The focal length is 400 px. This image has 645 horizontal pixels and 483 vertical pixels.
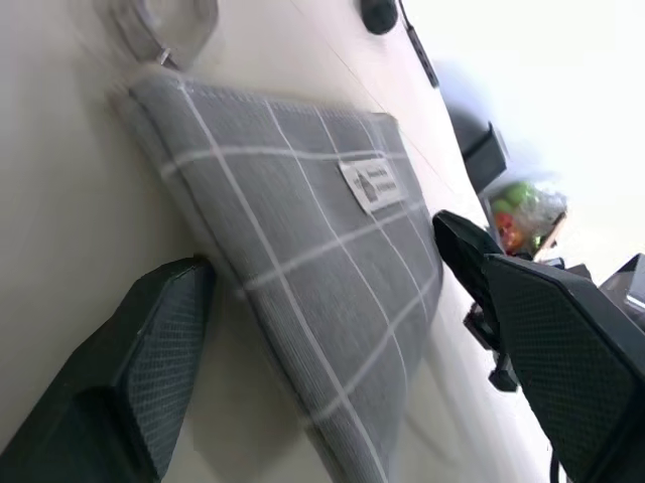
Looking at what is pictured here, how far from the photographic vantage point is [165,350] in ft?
0.228

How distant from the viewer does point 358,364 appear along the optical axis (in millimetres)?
103

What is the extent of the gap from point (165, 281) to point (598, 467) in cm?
8.1

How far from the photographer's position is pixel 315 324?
96 millimetres

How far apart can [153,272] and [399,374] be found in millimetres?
81

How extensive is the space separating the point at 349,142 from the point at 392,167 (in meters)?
0.040

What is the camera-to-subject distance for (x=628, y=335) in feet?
0.197

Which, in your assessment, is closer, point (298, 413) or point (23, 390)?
point (23, 390)

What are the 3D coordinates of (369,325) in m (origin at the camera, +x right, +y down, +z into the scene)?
(0.015, 0.025, 0.119)

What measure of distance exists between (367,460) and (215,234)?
6.1 centimetres

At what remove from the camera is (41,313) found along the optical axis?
67 millimetres

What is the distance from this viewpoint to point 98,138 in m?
0.087

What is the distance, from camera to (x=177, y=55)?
0.116m

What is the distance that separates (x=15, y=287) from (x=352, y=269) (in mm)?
86

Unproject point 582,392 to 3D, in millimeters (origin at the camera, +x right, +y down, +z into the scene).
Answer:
(44, 25, 64)

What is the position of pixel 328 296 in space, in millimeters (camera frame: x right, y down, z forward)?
(2, 15, 106)

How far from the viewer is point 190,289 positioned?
8.1 centimetres

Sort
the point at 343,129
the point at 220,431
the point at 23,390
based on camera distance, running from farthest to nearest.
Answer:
1. the point at 343,129
2. the point at 220,431
3. the point at 23,390

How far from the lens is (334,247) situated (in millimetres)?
121

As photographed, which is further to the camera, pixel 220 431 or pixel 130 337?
pixel 220 431

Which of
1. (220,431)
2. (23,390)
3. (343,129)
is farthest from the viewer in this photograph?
(343,129)

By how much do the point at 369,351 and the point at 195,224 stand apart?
0.059 metres
